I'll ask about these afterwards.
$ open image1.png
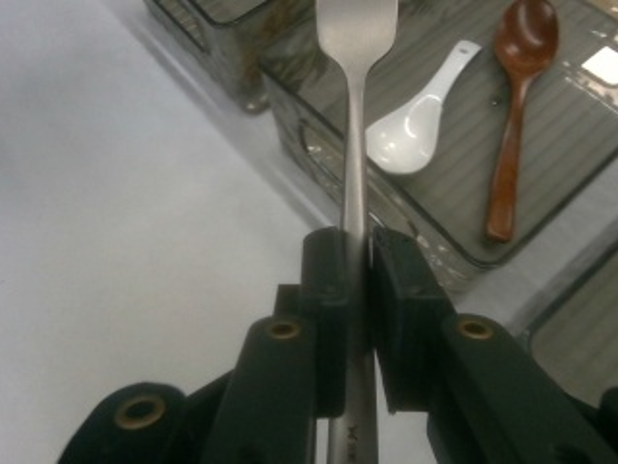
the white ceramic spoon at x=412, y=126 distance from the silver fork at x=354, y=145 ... 0.174 m
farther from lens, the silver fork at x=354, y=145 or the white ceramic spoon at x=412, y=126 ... The white ceramic spoon
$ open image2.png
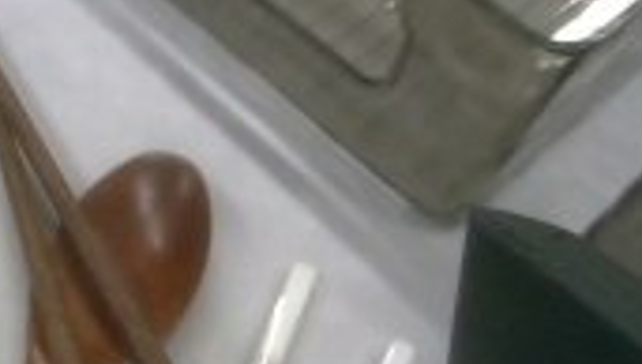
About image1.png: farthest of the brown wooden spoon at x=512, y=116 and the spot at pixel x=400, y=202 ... The brown wooden spoon at x=512, y=116
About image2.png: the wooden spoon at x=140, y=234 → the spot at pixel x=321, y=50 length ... 0.074 m
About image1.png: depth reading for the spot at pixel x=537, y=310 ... 0.226 m
